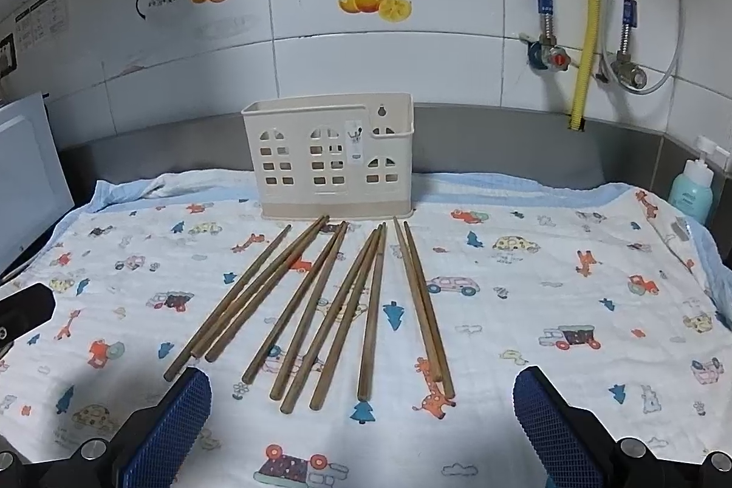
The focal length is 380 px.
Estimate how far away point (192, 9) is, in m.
0.43
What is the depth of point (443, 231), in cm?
42.5
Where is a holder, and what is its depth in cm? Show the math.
Location: (330, 166)
Opposite edges: (252, 158), (413, 155)
Size in the image = sqrt((413 - 252)**2 + (158 - 155)**2) = 161 px
Real size ~ 19.0 cm
Distance from the camera = focal length * real size / size in the image = 380 * 19.0 / 161 = 44.8 cm
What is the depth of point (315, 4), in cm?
43.0
